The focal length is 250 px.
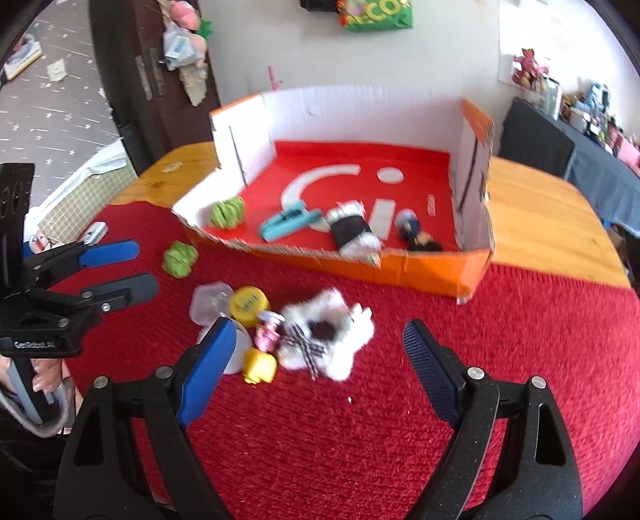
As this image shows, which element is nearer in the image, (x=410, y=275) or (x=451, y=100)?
(x=410, y=275)

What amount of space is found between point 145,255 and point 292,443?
26.6 centimetres

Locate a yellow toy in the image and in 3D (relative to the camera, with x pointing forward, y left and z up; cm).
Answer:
(260, 365), at (14.0, 3.6, -6.8)

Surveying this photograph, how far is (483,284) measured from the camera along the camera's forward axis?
0.172 metres

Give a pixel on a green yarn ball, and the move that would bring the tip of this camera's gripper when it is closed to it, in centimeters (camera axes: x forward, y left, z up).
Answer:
[228, 212], offset (9.4, 8.7, 7.7)

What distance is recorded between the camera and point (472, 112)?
177mm

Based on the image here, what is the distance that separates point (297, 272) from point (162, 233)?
0.205 metres

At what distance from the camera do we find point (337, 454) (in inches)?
4.27

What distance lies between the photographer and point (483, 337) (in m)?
0.143

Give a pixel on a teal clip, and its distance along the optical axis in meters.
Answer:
[289, 225], 0.225 meters

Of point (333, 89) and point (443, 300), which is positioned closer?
point (443, 300)

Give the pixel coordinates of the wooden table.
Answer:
(548,216)

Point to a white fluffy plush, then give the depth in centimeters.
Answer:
[328,336], 15.2 centimeters

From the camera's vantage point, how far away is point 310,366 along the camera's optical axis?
140 mm

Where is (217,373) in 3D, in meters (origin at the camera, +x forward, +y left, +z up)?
(0.087, 0.041, -0.048)

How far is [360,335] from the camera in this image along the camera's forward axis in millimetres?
146

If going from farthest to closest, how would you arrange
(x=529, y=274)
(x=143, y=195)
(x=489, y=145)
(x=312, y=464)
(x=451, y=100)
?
(x=143, y=195), (x=451, y=100), (x=529, y=274), (x=489, y=145), (x=312, y=464)

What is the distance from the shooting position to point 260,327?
0.158m

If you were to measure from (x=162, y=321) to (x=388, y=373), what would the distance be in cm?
19.1

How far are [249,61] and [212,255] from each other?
156.0 centimetres

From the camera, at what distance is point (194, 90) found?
1015 mm

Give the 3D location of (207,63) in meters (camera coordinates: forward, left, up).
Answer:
(1.154, 0.741, 1.279)

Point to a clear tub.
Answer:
[210,302]
